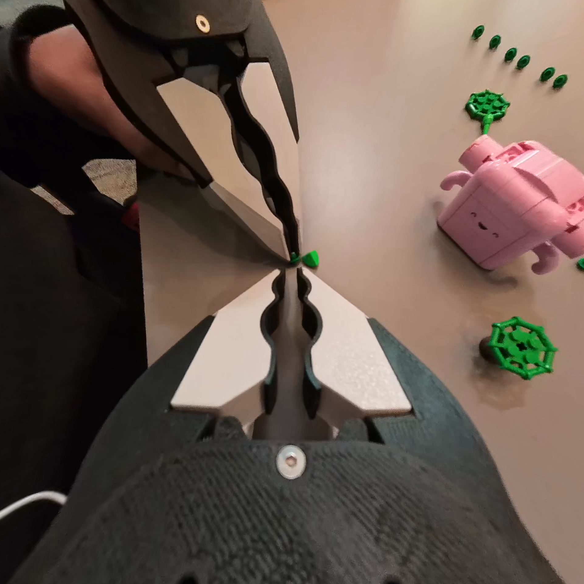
* **closer to viewer the stem at [487, 105] vs the spot at [567, 581]:** the spot at [567, 581]
* **the spot at [396, 401] z distance from camera:** 0.065 meters
* **farther item, the spot at [580, 487] vs the spot at [368, 115]:** the spot at [368, 115]
* **depth gap the spot at [53, 57] vs the spot at [134, 416]:** 0.076 meters
* **the spot at [47, 220] distance from viewpoint:** 0.182 meters
